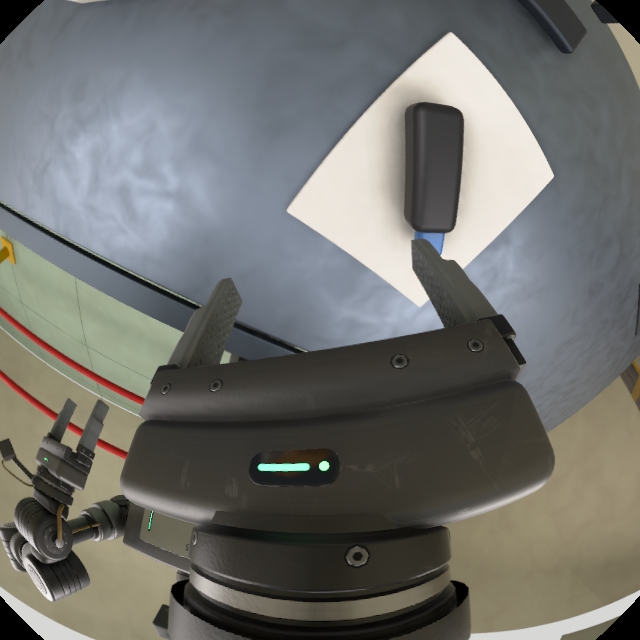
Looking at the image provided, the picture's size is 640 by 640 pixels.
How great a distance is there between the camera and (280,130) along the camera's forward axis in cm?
19.9

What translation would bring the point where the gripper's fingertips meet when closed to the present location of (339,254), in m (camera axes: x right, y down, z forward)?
(0.023, -0.048, 0.143)

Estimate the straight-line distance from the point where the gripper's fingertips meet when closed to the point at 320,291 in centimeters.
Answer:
17.8

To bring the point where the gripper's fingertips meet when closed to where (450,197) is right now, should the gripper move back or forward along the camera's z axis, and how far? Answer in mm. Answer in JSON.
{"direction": "forward", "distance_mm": 45}

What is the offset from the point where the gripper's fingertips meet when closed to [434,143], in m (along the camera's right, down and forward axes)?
(0.096, -0.119, 0.013)

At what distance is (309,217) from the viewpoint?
25.7 cm

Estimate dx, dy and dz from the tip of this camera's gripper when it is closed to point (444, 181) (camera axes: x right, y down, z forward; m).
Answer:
(0.111, -0.094, 0.035)

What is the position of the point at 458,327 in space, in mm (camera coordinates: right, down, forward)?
(38, 2, 62)

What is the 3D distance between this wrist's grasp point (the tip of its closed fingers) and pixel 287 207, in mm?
143

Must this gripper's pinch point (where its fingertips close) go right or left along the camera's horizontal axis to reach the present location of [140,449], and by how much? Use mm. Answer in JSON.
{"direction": "left", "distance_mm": 51}

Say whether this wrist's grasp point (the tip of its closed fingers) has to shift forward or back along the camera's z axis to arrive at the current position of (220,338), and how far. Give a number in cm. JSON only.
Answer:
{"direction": "back", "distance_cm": 2.3}

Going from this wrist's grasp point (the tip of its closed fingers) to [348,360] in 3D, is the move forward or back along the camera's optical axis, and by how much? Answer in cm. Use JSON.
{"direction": "back", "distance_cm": 8.6}

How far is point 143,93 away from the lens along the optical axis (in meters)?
0.147

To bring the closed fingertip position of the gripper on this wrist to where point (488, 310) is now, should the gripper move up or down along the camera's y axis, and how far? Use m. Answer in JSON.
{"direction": "down", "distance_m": 0.026}

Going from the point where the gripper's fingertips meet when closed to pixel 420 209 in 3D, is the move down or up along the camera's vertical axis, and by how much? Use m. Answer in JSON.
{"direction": "up", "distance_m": 0.072}

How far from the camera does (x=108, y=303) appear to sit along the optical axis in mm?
1291

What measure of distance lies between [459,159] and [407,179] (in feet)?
0.183

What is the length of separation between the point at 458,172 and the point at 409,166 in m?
0.046

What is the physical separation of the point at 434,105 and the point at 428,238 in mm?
131

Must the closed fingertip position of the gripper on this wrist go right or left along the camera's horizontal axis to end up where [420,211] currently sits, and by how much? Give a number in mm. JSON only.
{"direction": "right", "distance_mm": 92}
